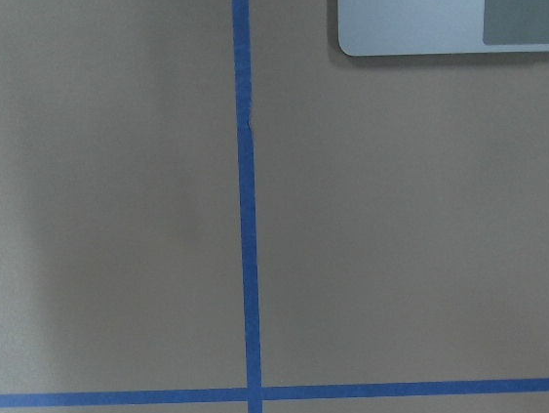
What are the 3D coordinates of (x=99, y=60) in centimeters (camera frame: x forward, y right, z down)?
(27.9, -10.7, -8.9)

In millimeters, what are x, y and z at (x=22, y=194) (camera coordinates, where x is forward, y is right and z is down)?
(290, -162, -7)

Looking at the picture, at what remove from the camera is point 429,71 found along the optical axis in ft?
0.918

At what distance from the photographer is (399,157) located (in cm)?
28.7

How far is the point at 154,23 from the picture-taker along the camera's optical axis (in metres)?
0.276

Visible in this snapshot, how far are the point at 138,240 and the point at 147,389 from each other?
4.12 inches

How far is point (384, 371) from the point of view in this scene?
12.09 inches

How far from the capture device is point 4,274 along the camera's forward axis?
298 millimetres

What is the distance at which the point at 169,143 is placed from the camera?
286 mm

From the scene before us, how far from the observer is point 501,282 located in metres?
0.299

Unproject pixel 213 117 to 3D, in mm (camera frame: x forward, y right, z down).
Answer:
(283, -38, -55)

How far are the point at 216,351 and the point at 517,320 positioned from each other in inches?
8.02

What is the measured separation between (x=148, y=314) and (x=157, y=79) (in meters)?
0.152

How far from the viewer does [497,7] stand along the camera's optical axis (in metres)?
0.270

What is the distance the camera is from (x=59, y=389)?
0.309 metres

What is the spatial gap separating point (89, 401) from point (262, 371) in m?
0.123

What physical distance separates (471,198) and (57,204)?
0.266 metres

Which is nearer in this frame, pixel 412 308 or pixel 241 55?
pixel 241 55

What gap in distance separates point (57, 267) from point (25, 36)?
14.5 centimetres

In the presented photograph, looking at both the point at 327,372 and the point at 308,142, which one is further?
the point at 327,372

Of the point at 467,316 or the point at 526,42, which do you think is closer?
the point at 526,42
